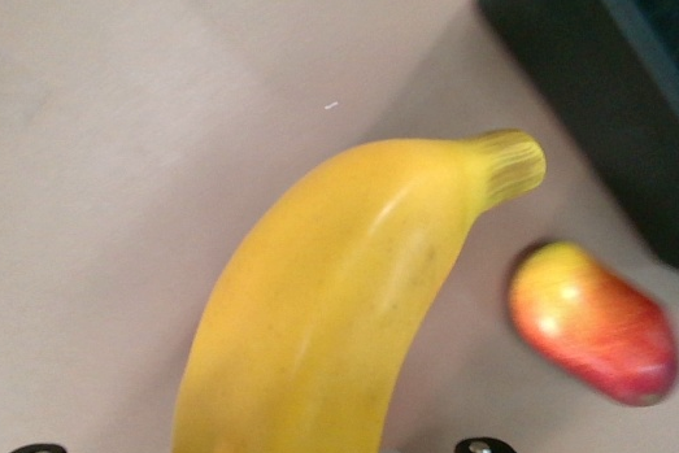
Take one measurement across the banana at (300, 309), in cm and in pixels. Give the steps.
Actual size ≈ 4.3 cm
Edges: (225, 269), (401, 363)
Size in pixels = √((401 − 225)² + (363 − 269)²) = 200 px
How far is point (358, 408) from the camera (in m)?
0.097
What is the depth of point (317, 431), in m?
0.093
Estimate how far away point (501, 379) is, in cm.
32.3
